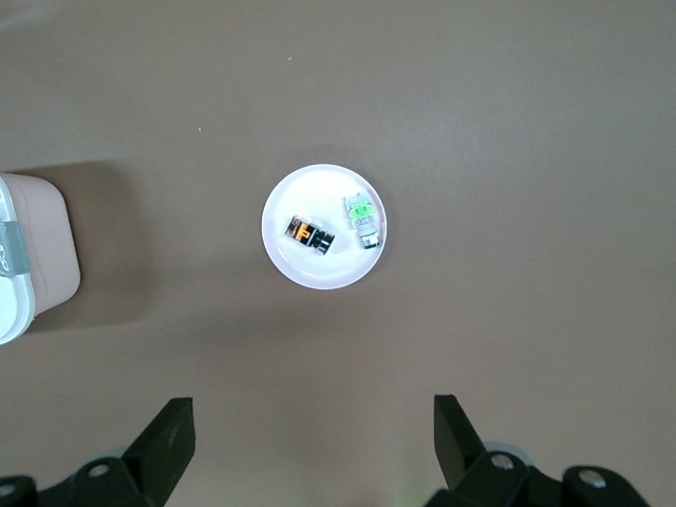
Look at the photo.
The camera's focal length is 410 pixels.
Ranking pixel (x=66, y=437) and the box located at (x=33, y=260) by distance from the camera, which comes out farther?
pixel (x=66, y=437)
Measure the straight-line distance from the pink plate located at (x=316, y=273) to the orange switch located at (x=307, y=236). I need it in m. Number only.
0.070
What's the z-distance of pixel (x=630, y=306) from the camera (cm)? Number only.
61.6
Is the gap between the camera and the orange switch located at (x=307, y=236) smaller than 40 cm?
no
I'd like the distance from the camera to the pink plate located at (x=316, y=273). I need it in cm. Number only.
62.7
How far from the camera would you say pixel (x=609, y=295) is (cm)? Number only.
61.5
